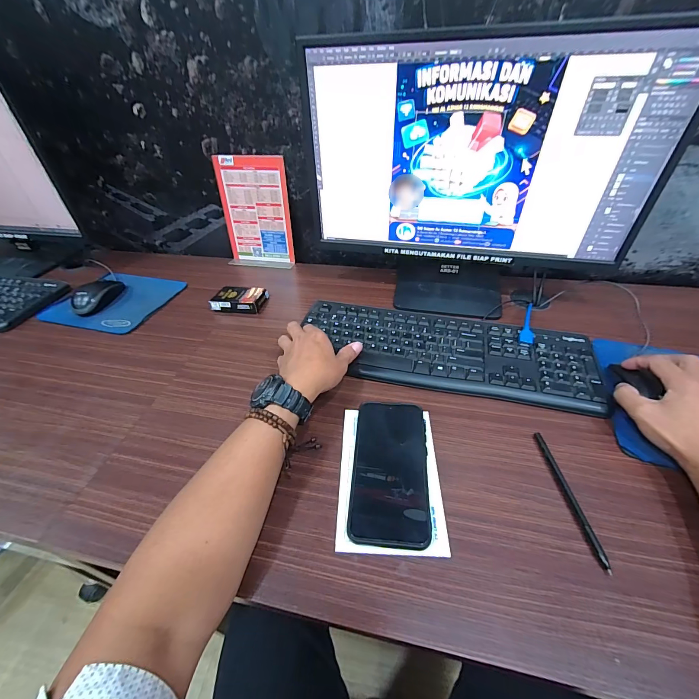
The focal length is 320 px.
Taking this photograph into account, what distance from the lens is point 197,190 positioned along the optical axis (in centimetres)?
71.1

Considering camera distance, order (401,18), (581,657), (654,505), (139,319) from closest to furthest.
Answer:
(581,657), (654,505), (401,18), (139,319)

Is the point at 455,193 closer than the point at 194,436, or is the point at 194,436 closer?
the point at 194,436

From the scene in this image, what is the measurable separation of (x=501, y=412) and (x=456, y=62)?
444 mm

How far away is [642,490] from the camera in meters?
0.336

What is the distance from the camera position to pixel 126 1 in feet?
1.717

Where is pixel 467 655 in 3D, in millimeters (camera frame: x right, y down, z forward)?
(91, 237, 250)

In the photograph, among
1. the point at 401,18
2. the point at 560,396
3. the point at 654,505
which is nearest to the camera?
the point at 654,505

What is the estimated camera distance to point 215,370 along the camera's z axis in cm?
49.1

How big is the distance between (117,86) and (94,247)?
39.6cm

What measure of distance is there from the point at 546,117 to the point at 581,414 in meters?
0.385

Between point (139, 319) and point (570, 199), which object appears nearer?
point (570, 199)

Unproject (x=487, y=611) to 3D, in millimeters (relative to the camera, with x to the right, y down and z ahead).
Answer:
(115, 218, 269)

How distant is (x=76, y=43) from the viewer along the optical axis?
22.53 inches

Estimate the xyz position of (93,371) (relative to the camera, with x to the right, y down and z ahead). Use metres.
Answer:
(-0.391, 0.034, 0.494)

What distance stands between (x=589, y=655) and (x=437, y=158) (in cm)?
57.0

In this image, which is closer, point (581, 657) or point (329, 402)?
point (581, 657)

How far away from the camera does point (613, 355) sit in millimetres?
479

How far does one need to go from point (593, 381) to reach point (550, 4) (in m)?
0.506

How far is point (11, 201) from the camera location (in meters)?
0.685

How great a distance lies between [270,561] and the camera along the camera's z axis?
30.3 cm

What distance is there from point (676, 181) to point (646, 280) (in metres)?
0.191

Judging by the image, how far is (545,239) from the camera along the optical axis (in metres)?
0.515
